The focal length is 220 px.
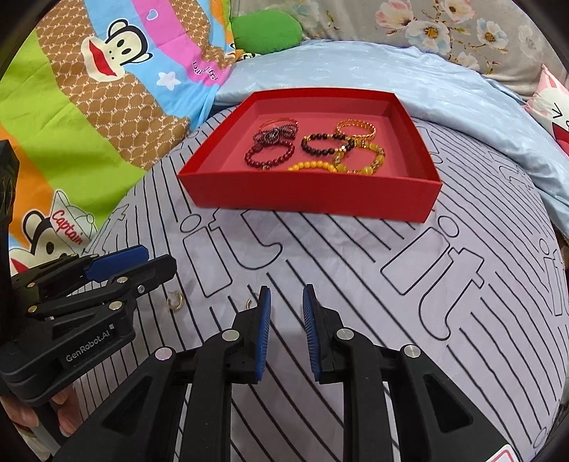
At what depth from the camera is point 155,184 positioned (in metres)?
0.281

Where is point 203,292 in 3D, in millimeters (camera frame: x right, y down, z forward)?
(-69, 45, 174)

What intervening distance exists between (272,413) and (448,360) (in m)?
0.131

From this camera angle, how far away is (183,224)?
0.224 metres

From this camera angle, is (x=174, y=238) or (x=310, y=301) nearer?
(x=310, y=301)

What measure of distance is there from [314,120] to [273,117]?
75mm

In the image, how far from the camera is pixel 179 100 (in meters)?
0.394

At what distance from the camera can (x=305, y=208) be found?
0.198m

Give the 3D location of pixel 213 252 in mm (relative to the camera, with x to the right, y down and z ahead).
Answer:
(-67, 12, 196)

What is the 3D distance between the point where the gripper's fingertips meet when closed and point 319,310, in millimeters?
36

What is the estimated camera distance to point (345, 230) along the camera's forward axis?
0.187 m

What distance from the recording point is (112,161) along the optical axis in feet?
0.987

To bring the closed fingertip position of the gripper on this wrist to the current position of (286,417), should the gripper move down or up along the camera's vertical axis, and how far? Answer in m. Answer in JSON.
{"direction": "down", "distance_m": 0.082}

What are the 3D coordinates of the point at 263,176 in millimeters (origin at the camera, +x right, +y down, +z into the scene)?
(-18, -52, 175)

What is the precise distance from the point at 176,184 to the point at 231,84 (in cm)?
32.7

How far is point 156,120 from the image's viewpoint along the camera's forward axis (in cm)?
36.4

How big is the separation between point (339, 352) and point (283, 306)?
0.295 ft

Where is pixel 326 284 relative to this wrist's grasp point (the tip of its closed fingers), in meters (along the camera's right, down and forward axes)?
(0.030, -0.002, 0.034)

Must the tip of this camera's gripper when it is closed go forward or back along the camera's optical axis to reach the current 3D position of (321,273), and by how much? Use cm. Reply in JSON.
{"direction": "forward", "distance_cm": 3.9}

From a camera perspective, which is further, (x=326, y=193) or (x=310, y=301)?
(x=326, y=193)

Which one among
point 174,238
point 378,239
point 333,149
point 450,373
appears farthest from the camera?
point 333,149

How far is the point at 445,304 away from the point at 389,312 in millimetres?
51

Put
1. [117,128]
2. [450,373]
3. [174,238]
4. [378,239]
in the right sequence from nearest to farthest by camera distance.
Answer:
[450,373] → [378,239] → [174,238] → [117,128]

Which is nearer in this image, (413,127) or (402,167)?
(413,127)

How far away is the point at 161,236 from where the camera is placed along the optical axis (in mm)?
220

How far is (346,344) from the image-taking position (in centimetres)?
7.0

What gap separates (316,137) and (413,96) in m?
0.232
